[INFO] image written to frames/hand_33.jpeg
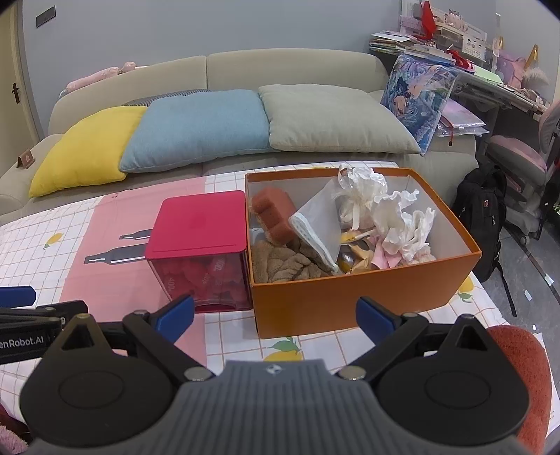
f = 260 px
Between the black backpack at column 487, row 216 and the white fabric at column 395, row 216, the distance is 70.8 cm.
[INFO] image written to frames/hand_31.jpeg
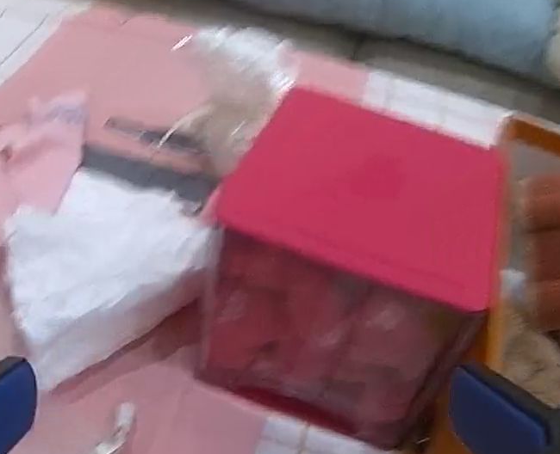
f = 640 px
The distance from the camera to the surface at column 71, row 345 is 29.5 cm.
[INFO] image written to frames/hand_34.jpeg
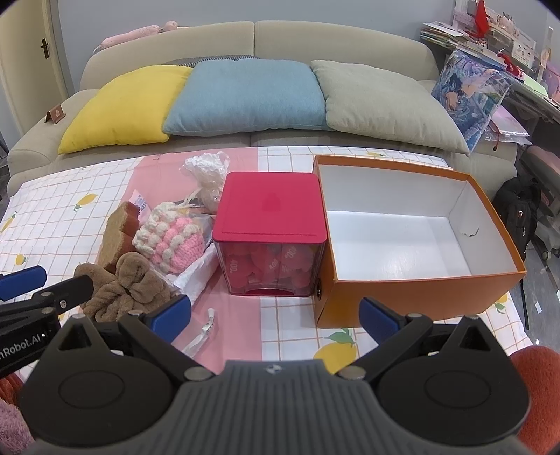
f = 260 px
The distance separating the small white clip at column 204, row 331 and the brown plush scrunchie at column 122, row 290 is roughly 11.3 cm.
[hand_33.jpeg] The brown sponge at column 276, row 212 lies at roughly 32.2 cm from the camera.
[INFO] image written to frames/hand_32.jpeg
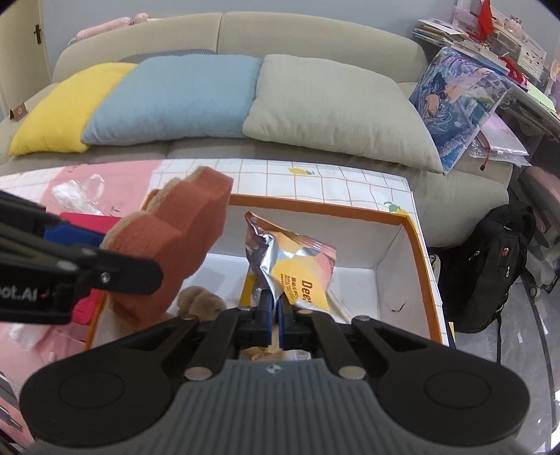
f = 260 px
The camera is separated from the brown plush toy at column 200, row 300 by 24.2 cm.
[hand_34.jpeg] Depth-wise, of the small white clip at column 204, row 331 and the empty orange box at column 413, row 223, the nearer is the small white clip.
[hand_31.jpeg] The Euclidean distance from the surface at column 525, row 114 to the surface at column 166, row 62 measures 36.7 cm.
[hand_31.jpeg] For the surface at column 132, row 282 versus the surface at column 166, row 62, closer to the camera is the surface at column 132, row 282.
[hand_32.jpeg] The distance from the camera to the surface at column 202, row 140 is 54.7 cm.
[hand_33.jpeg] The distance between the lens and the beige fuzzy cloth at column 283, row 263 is 32.8 cm.
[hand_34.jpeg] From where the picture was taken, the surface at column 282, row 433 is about 3.8 cm away.
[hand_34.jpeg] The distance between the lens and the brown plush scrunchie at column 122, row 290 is 27.7 cm.
